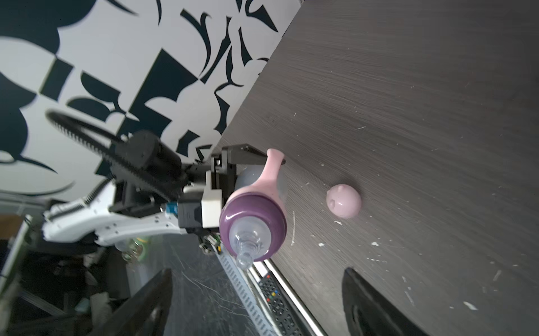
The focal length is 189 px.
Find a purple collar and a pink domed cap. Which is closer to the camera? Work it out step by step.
Purple collar: at (252, 212), depth ≈ 16.6 cm
Pink domed cap: at (343, 204), depth ≈ 37.9 cm
Depths: 16.6 < 37.9
Closer: purple collar
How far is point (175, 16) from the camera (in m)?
0.535
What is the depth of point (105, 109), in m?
0.541
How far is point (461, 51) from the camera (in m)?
0.369
